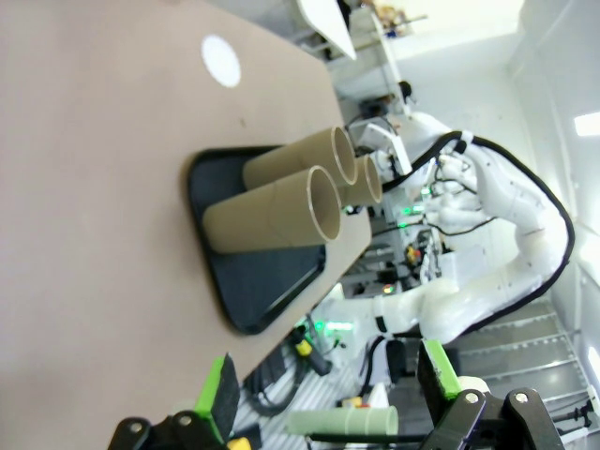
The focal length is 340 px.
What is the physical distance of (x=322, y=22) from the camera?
112.1 centimetres

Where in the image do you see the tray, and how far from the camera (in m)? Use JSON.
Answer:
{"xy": [253, 291], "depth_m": 0.488}

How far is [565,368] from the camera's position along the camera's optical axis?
3.095 metres

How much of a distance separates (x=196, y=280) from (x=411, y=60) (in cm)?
399.4

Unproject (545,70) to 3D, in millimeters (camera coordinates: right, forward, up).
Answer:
(3066, 3151, 1991)

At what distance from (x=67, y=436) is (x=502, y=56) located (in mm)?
5356

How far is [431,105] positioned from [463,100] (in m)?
0.512

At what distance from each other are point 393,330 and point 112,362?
786 mm

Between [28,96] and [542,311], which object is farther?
[542,311]

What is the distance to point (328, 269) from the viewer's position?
2.413 ft

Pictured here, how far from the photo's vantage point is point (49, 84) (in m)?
0.246

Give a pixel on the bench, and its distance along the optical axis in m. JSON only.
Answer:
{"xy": [94, 188], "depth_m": 0.291}

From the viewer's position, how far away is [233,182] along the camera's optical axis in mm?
495

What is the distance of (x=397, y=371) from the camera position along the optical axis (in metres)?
2.669

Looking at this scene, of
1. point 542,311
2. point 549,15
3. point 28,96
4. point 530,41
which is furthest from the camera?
point 542,311

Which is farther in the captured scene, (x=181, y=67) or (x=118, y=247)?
(x=181, y=67)

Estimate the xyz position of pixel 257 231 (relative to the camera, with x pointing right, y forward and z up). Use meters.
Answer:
(-0.048, 0.376, -0.002)

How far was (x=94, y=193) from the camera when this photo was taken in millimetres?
291

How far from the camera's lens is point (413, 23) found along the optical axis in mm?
3344
